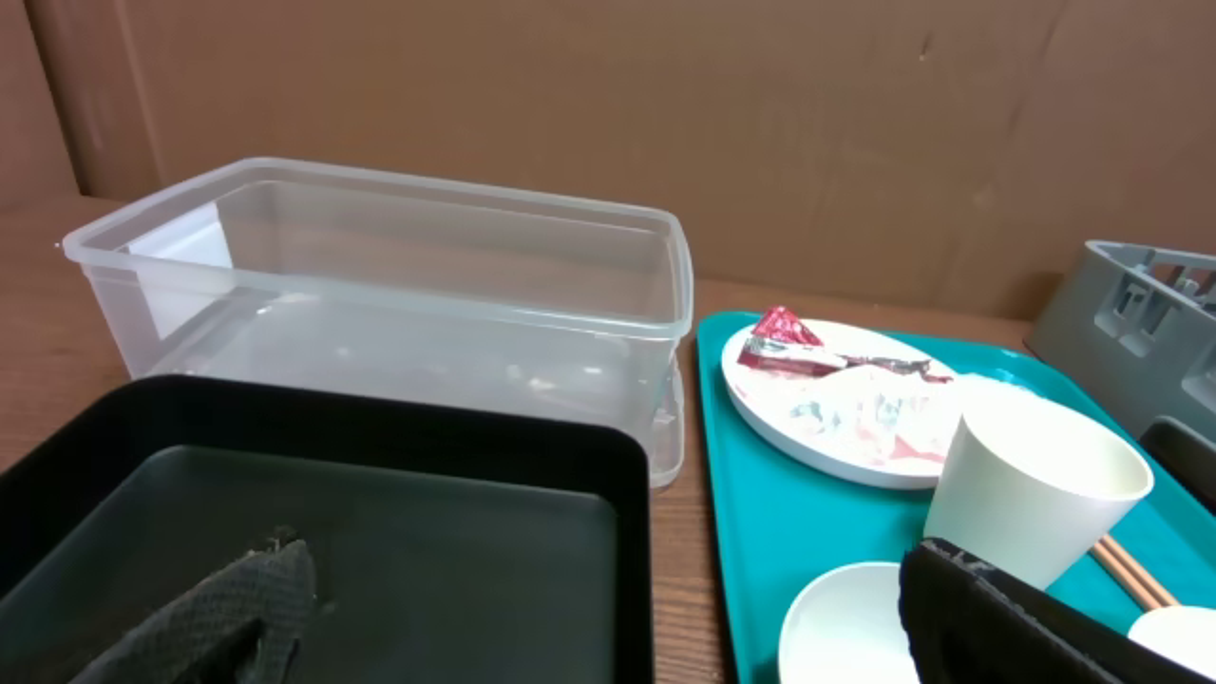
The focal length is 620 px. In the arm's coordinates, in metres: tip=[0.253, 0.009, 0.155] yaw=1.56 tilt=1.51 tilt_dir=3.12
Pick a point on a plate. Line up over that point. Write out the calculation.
Plate: pixel (871, 464)
Spot straight below the gripper: below the image
Gap right in the image: about 0.177 m
Gap up in the image: about 0.213 m
Image right, in the arm's axes = (cos(yaw), sin(yaw)) = (cos(1.56), sin(1.56)) = (0.011, 1.000)
Image up, in the arm's axes = (-sin(yaw), cos(yaw)) = (-1.000, 0.011)
Move = gap right * image right + gap up * image up = 0.177 * (0.011, 1.000) + 0.213 * (-1.000, 0.011) = (-0.211, 0.179) m
Goal = tip + move = (0.253, 0.009) + (-0.211, 0.179) = (0.042, 0.188) m
Length of the move = sqrt((-0.211)^2 + 0.179^2) = 0.277 m
Lined up before moving (within 0.02 m)? 0.277 >= 0.02, so no
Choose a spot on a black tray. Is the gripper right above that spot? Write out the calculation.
Black tray: pixel (466, 513)
Spot straight below the gripper: below the image
Gap right in the image: about -0.050 m
Gap up in the image: about 0.163 m
Image right, in the arm's axes = (cos(yaw), sin(yaw)) = (cos(1.56), sin(1.56)) = (0.011, 1.000)
Image up, in the arm's axes = (-sin(yaw), cos(yaw)) = (-1.000, 0.011)
Move = gap right * image right + gap up * image up = -0.050 * (0.011, 1.000) + 0.163 * (-1.000, 0.011) = (-0.164, -0.048) m
Goal = tip + move = (0.253, 0.009) + (-0.164, -0.048) = (0.089, -0.039) m
Length of the move = sqrt((-0.164)^2 + (-0.048)^2) = 0.171 m
Lined up (within 0.02 m)? 0.171 >= 0.02, so no
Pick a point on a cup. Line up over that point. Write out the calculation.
Cup: pixel (1028, 504)
Spot straight below the gripper: below the image
Gap right in the image: about 0.196 m
Gap up in the image: about 0.128 m
Image right, in the arm's axes = (cos(yaw), sin(yaw)) = (cos(1.56), sin(1.56)) = (0.011, 1.000)
Image up, in the arm's axes = (-sin(yaw), cos(yaw)) = (-1.000, 0.011)
Move = gap right * image right + gap up * image up = 0.196 * (0.011, 1.000) + 0.128 * (-1.000, 0.011) = (-0.126, 0.197) m
Goal = tip + move = (0.253, 0.009) + (-0.126, 0.197) = (0.127, 0.206) m
Length of the move = sqrt((-0.126)^2 + 0.197^2) = 0.234 m
Lined up before moving (within 0.02 m)? 0.234 >= 0.02, so no
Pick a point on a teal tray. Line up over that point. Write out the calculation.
Teal tray: pixel (808, 523)
Spot straight below the gripper: below the image
Gap right in the image: about 0.135 m
Gap up in the image: about 0.179 m
Image right, in the arm's axes = (cos(yaw), sin(yaw)) = (cos(1.56), sin(1.56)) = (0.011, 1.000)
Image up, in the arm's axes = (-sin(yaw), cos(yaw)) = (-1.000, 0.011)
Move = gap right * image right + gap up * image up = 0.135 * (0.011, 1.000) + 0.179 * (-1.000, 0.011) = (-0.178, 0.137) m
Goal = tip + move = (0.253, 0.009) + (-0.178, 0.137) = (0.075, 0.146) m
Length of the move = sqrt((-0.178)^2 + 0.137^2) = 0.225 m
Lined up before moving (within 0.02 m)? 0.225 >= 0.02, so no
